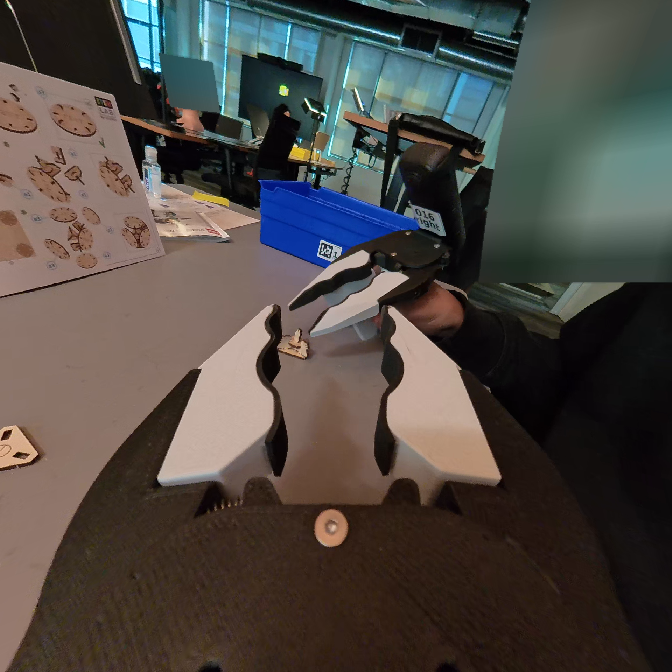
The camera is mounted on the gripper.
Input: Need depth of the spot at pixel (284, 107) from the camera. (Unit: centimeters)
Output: 207.2 centimeters
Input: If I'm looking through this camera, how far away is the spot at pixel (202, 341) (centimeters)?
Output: 25.8 centimeters
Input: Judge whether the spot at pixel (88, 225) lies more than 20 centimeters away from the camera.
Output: Yes
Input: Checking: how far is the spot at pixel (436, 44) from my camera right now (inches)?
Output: 177.3 inches
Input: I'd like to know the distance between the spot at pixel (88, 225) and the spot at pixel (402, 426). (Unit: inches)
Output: 14.6 inches
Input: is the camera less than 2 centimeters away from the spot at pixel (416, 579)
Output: No
